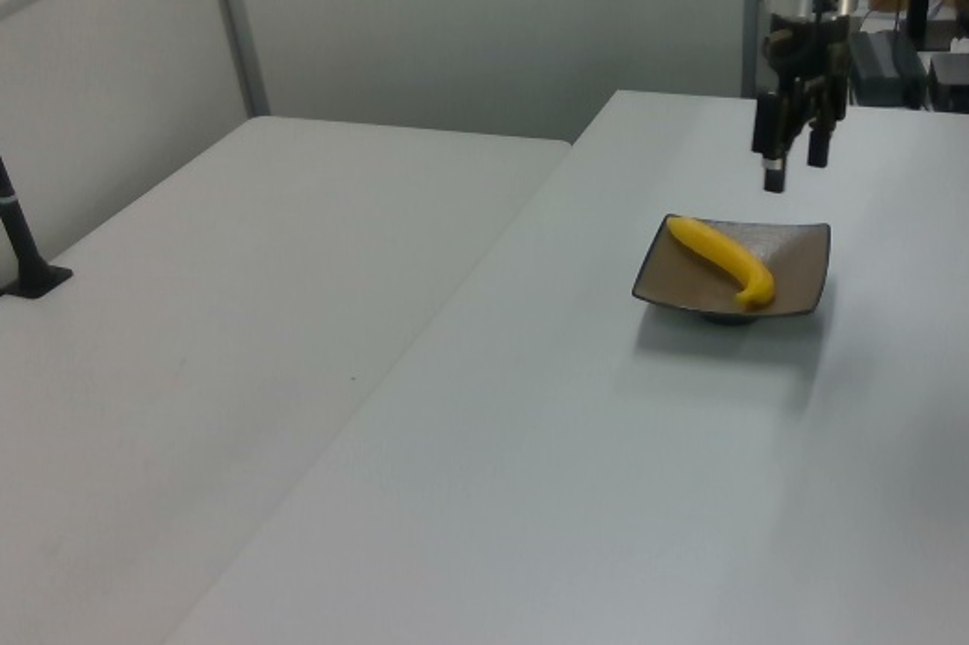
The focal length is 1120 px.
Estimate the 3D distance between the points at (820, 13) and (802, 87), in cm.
7.6
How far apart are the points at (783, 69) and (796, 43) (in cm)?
2.8
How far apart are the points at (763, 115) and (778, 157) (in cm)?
4.8
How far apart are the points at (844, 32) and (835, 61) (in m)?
0.028
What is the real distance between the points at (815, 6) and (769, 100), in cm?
9.3
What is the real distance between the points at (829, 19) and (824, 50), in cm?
2.9
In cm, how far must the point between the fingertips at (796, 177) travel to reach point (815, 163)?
4.4
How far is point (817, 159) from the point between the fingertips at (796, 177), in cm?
4.4
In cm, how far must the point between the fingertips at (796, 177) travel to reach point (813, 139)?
5.2
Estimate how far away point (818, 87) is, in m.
1.132
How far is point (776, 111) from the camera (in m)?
1.084
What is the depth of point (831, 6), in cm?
104.0
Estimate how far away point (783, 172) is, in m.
1.130
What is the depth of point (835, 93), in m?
1.176
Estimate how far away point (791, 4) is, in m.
1.056
